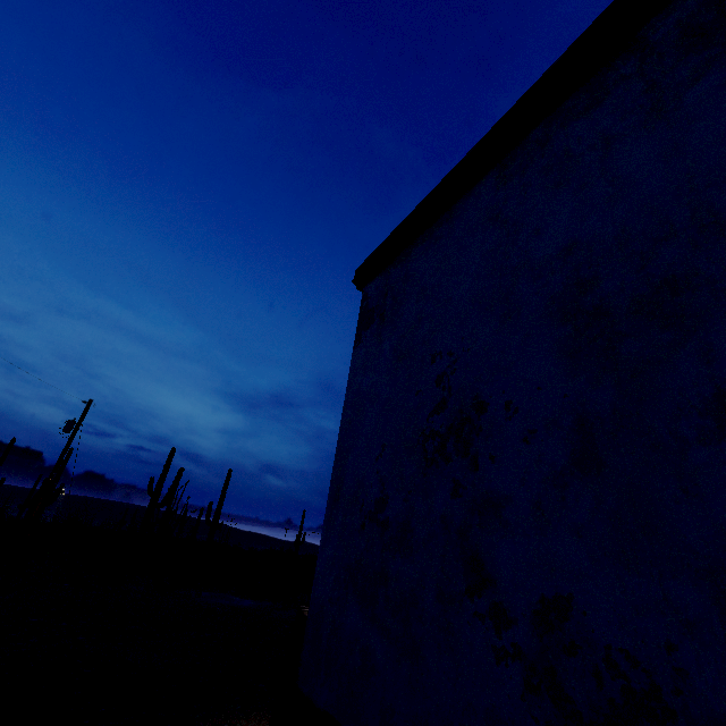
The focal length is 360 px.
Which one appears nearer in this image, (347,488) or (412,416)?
(412,416)

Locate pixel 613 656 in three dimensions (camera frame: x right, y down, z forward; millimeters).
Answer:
(700, 820, 1016)

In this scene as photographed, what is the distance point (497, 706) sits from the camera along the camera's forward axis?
1226 millimetres

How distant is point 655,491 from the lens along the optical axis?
107cm

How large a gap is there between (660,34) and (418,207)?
1.68 m

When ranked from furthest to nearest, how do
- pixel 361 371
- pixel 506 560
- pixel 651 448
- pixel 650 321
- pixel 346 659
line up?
pixel 361 371, pixel 346 659, pixel 506 560, pixel 650 321, pixel 651 448

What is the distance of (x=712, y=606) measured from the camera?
89cm

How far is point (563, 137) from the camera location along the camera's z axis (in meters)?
1.95

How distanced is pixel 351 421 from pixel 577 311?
1.85m

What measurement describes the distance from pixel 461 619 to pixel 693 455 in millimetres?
1034

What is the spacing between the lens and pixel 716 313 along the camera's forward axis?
1.09 metres

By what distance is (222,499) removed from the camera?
1671 inches

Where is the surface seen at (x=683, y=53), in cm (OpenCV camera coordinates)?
(133, -128, 150)

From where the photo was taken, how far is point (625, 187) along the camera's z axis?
1514 mm

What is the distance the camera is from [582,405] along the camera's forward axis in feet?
4.41

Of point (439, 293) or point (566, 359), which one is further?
point (439, 293)

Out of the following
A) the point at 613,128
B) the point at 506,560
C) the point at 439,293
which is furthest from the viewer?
the point at 439,293

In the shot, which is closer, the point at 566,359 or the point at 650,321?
the point at 650,321

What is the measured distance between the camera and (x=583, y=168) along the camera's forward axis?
1750 millimetres

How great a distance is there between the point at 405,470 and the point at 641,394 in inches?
48.8

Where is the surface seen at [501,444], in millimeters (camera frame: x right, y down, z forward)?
(608, 355, 1588)

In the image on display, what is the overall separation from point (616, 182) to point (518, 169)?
0.75 meters

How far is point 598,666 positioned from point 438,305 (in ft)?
6.12
